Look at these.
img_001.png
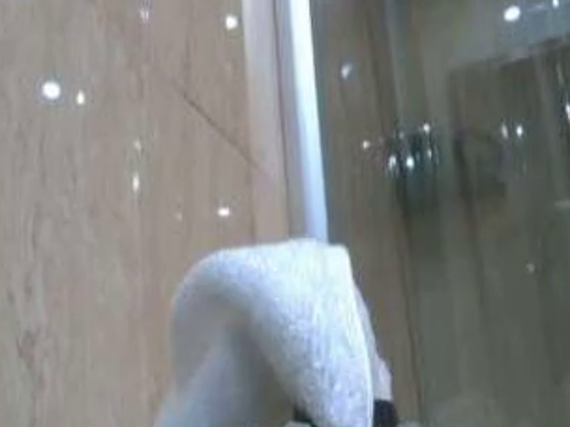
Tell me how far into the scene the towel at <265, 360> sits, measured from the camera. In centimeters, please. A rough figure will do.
About 17 cm
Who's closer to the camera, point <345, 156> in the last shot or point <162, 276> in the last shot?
Point <162, 276> in the last shot
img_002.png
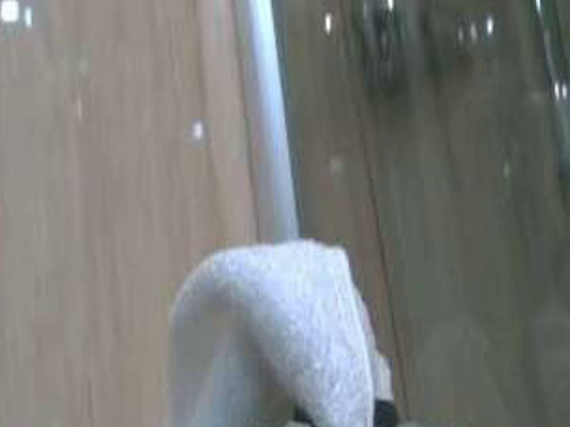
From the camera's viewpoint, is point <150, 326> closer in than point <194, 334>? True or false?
False
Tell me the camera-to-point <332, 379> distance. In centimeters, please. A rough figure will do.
About 16 cm
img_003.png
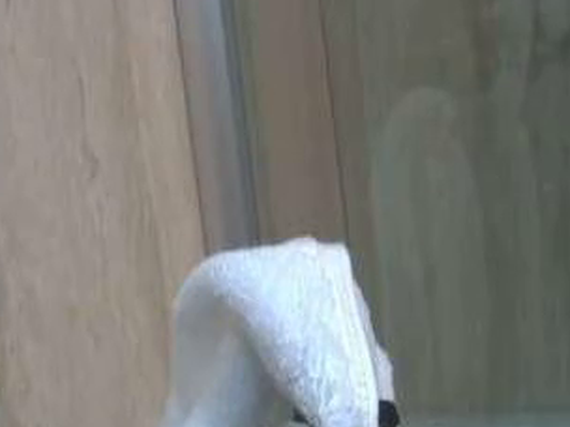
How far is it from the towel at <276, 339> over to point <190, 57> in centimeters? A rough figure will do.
About 36 cm
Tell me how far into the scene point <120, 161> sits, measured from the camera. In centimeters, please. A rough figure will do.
About 40 cm
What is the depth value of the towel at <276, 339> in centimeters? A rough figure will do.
About 17 cm
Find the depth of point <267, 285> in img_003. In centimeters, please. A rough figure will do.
About 17 cm
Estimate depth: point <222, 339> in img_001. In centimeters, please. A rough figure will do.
About 18 cm
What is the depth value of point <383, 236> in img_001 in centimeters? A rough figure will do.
About 64 cm
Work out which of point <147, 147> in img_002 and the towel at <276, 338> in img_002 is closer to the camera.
The towel at <276, 338> in img_002
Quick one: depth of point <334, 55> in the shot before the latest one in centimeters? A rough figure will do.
About 61 cm
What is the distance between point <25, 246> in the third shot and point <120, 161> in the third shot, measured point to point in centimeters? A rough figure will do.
About 10 cm
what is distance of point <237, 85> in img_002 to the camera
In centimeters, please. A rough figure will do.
About 59 cm
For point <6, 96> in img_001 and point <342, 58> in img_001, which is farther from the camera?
Point <342, 58> in img_001
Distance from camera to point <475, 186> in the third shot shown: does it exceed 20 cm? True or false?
True
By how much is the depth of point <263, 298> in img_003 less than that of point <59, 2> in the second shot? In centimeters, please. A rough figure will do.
19 cm
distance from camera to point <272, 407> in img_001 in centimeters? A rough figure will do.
About 17 cm
